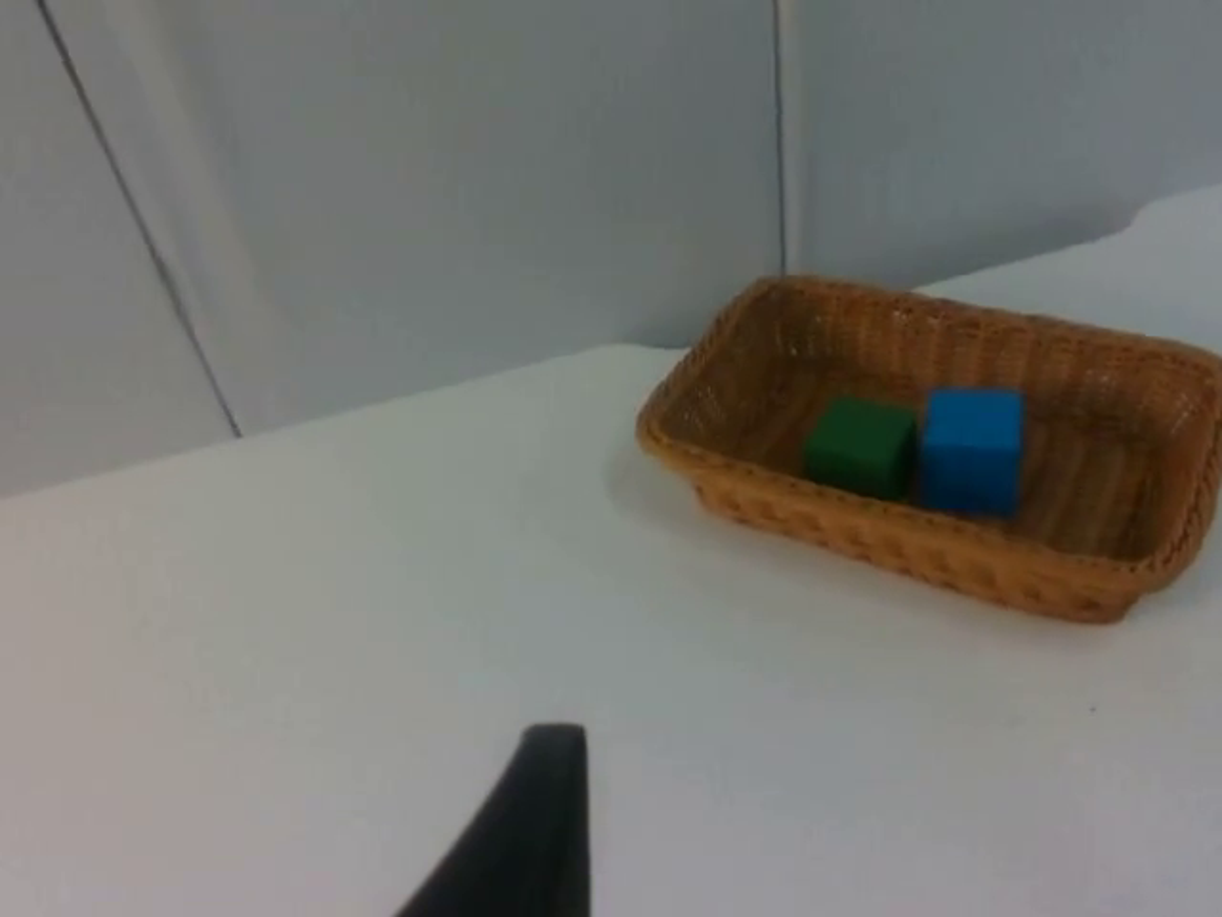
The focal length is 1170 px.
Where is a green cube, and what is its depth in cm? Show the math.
Pixel: (860, 444)
Edges: (805, 438), (913, 456)
Apparent span = √((913 - 805)² + (456 - 438)²) = 109 px
Real span ≈ 5.9 cm
Distance = focal length × real span / apparent span = 1170 × 5.9 / 109 = 63.3 cm
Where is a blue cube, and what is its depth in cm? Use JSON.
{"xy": [970, 451], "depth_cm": 61.8}
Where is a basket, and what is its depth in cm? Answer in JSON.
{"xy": [1070, 574], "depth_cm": 54.4}
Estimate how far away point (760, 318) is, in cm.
74.2
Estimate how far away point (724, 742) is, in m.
0.569
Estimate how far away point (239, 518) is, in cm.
72.9
